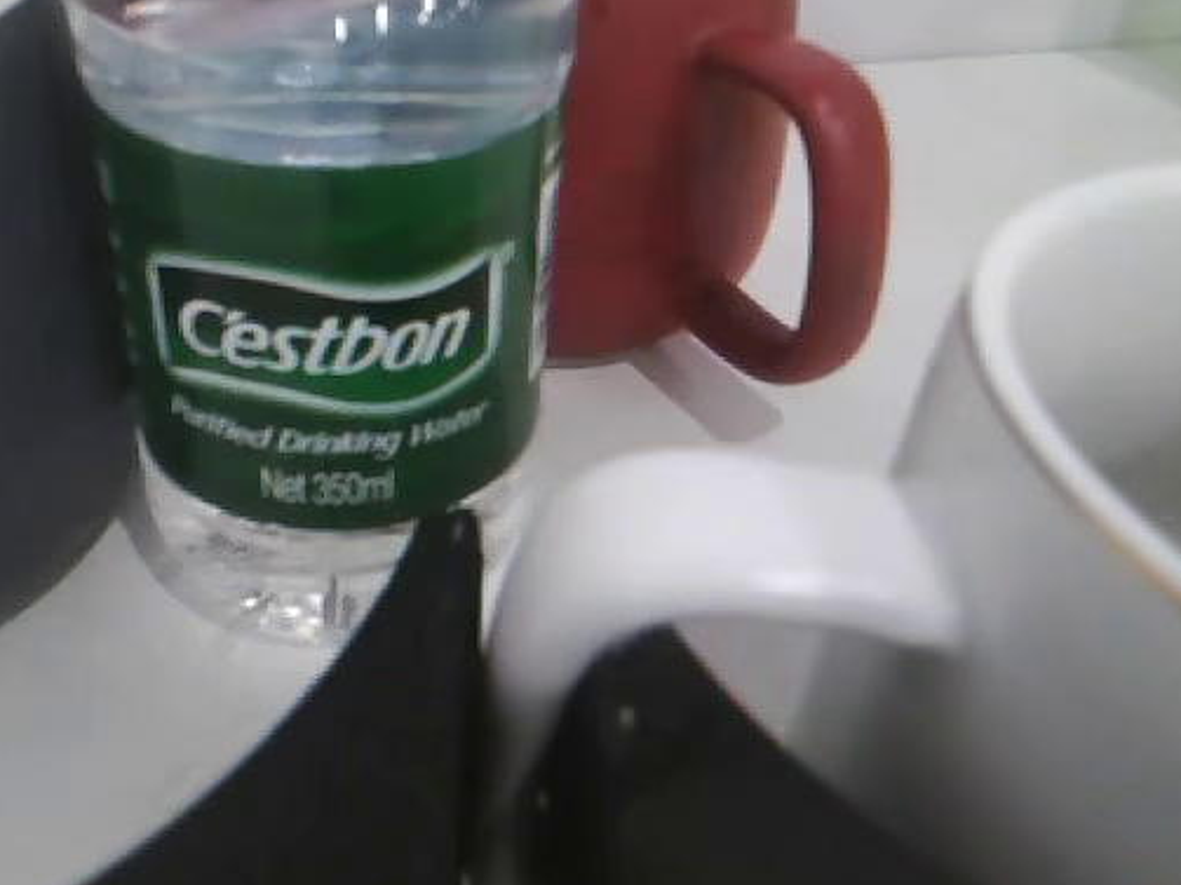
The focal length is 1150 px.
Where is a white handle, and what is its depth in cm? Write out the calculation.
Location: (658, 538)
Opposite edges: (490, 660), (902, 509)
Size in pixels = √((902 − 490)² + (660 − 509)²) = 439 px
True size ≈ 3.2 cm
Depth = focal length × true size ÷ size in pixels = 1150 × 3.2 ÷ 439 = 8.4 cm
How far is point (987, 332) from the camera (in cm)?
8.2
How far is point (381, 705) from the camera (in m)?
0.08
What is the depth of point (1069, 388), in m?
0.10
